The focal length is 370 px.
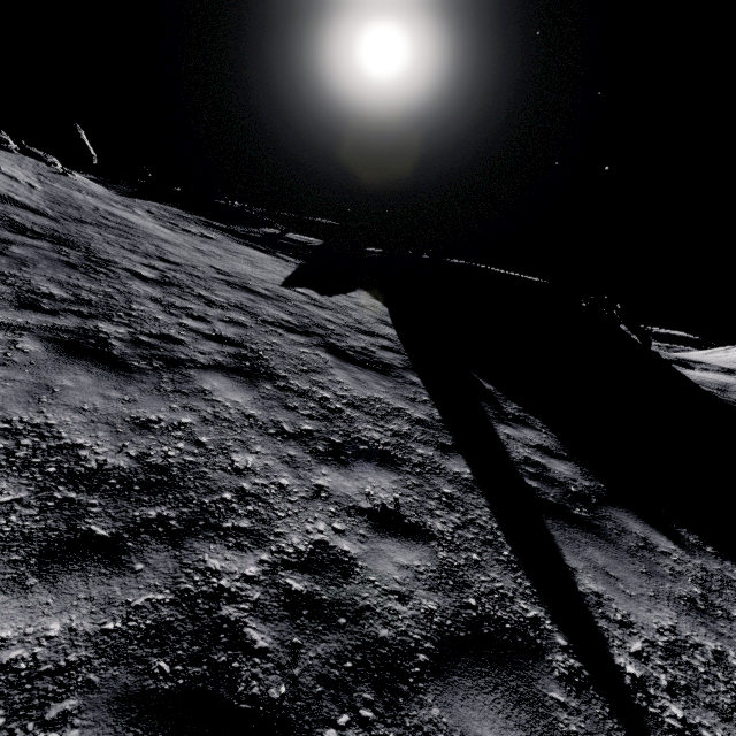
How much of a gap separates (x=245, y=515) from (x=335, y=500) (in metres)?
0.84

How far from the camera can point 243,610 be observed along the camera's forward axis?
2256mm

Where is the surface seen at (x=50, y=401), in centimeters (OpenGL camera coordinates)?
(-289, -31, -334)

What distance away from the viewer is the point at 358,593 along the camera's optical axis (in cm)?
262

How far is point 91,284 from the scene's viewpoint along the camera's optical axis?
635 centimetres

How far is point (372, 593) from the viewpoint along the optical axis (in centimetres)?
266

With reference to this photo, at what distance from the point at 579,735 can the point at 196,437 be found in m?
3.61

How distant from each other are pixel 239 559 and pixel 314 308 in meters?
8.30

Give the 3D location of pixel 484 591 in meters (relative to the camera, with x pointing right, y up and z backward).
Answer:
(0.97, -1.85, -3.04)

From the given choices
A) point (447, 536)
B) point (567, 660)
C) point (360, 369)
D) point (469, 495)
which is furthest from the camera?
point (360, 369)

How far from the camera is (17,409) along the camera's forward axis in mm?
3121

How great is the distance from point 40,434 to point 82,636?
1.82 metres

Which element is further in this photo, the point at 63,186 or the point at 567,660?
the point at 63,186

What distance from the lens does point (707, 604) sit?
393 cm

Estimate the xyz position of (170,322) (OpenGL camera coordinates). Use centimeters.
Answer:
(-321, 74, -598)

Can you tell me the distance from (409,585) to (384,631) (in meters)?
0.46

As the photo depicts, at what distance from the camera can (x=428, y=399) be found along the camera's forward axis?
6691 mm

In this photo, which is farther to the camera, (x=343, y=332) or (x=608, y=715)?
(x=343, y=332)

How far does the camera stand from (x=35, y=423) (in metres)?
3.05

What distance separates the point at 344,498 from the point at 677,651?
3.15m

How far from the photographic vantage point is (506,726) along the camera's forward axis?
216cm

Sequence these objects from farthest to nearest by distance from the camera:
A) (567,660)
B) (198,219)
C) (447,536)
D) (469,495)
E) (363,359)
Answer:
(198,219) > (363,359) > (469,495) > (447,536) > (567,660)

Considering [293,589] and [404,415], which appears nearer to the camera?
[293,589]
